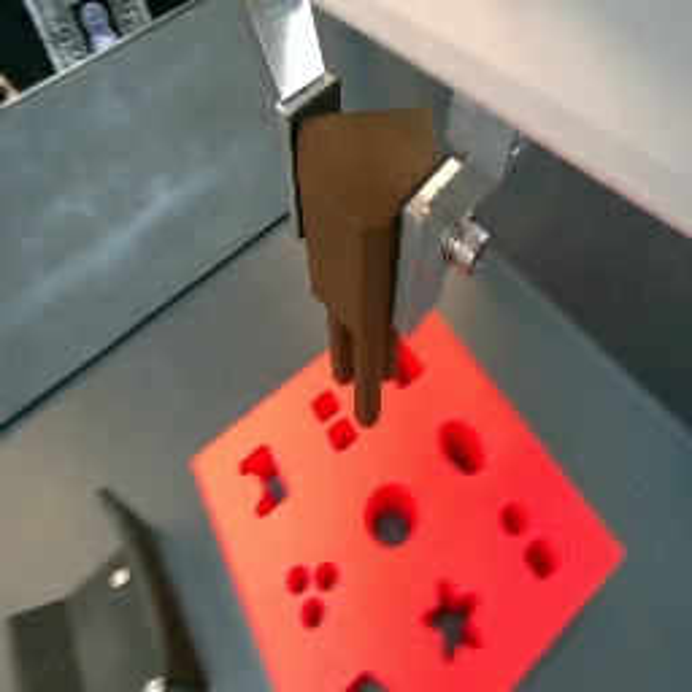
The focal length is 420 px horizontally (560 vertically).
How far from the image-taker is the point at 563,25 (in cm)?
6.1

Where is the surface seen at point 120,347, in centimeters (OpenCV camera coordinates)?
(-24.0, 0.1, 46.2)

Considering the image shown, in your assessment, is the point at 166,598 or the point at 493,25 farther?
the point at 166,598

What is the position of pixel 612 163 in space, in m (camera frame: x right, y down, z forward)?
(0.042, -0.021, 0.064)

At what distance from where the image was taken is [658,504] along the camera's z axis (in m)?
0.337

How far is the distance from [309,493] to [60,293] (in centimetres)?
32.2

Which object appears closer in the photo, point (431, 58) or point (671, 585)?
point (431, 58)

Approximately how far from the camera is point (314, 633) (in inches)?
10.93

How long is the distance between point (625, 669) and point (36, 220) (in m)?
0.594

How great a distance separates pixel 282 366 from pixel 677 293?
33.8 cm

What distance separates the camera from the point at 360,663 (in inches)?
10.54

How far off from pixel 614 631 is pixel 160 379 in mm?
427

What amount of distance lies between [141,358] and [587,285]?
449 mm

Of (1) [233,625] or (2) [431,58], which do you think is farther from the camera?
(1) [233,625]

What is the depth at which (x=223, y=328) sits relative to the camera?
458mm

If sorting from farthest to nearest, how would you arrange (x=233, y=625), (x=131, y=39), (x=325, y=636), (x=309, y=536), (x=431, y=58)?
(x=131, y=39)
(x=233, y=625)
(x=309, y=536)
(x=325, y=636)
(x=431, y=58)

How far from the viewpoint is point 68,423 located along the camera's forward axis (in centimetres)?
42.5

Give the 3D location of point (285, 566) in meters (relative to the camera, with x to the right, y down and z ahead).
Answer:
(-0.038, 0.117, 0.298)

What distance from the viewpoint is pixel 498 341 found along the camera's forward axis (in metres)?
0.417

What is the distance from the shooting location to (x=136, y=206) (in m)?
0.460

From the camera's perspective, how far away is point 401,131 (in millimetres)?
121

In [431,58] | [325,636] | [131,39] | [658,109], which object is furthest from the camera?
[131,39]

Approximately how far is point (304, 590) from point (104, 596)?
0.561ft
